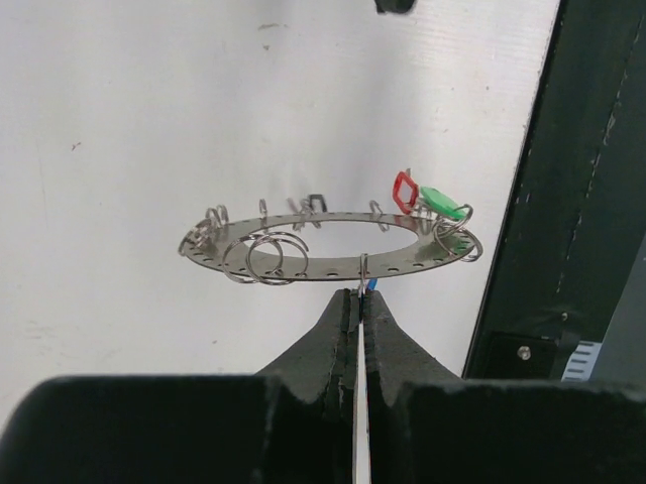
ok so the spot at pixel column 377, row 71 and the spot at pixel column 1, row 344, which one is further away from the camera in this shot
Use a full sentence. Of the spot at pixel column 377, row 71 and the spot at pixel column 1, row 344, the one sitting further away is the spot at pixel column 1, row 344.
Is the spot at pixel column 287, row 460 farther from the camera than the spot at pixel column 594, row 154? no
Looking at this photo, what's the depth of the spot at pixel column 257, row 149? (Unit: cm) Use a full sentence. The camera depth at the spot at pixel column 257, row 149 is 41.1cm.
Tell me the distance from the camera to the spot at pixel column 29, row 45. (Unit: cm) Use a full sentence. From the look of it, the spot at pixel column 29, row 45 is 40.9cm from the camera.
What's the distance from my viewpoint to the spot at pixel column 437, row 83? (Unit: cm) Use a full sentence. From the lens, the spot at pixel column 437, row 83 is about 36.7cm away.
